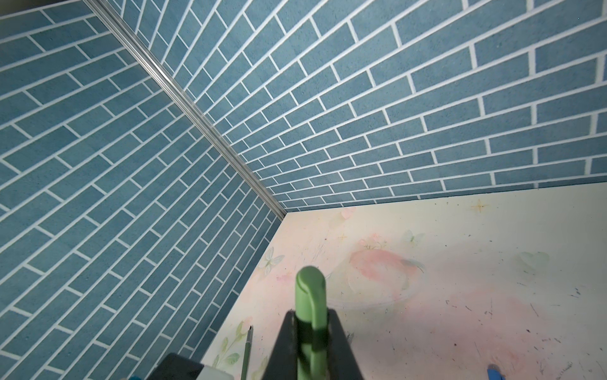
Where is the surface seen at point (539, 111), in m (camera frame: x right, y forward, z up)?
(0.371, 0.344, 0.133)

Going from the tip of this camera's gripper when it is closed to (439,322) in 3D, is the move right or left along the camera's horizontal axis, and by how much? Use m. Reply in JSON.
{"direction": "right", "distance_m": 0.225}

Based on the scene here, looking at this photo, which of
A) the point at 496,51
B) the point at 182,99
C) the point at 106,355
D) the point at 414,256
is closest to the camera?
the point at 496,51

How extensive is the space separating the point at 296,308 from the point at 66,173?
2.323ft

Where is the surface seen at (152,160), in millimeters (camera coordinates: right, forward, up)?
(-462, 628, 107)

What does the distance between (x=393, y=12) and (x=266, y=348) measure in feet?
2.265

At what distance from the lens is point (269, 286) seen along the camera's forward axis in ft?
2.194

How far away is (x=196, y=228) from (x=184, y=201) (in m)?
0.089

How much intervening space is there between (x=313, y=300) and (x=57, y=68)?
2.635 ft

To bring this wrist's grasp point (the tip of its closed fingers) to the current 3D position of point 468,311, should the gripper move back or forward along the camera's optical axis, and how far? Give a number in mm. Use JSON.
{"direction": "forward", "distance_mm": 259}

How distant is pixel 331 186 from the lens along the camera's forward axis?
0.697 meters

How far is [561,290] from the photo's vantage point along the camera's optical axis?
0.308 metres

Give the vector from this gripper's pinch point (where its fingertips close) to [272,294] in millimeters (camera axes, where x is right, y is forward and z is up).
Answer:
(-108, 544, -217)

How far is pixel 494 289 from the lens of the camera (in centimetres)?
35.3

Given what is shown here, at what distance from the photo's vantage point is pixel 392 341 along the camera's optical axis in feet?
1.264

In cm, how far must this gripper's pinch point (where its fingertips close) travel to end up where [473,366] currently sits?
36.5

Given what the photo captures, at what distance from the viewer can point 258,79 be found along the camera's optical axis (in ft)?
1.742

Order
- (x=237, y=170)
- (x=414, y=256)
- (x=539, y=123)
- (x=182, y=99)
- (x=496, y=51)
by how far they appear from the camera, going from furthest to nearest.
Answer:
(x=237, y=170), (x=182, y=99), (x=414, y=256), (x=539, y=123), (x=496, y=51)

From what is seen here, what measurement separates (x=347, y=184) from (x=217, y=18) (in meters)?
0.496

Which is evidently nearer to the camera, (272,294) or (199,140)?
(272,294)

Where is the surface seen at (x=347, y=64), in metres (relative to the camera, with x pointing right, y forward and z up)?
(0.076, 0.417, 0.246)

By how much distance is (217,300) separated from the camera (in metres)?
0.727

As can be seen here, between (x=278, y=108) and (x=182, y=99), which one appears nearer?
(x=278, y=108)

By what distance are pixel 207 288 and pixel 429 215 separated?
0.698m

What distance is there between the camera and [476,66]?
33.9 centimetres

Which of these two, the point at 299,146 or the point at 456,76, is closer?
the point at 456,76

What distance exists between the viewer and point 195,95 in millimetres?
676
